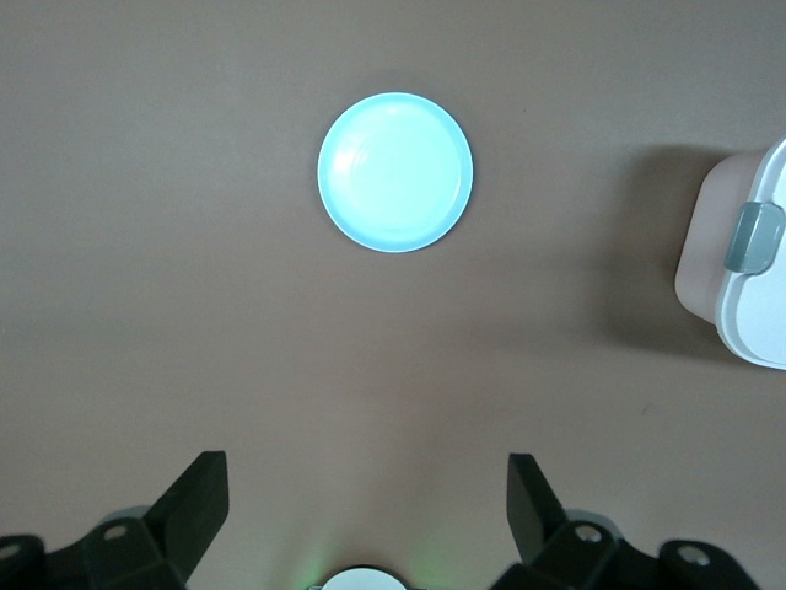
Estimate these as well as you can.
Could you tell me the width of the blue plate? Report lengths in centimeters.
approx. 18.5 centimeters
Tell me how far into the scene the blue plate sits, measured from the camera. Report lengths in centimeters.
approx. 57.7 centimeters
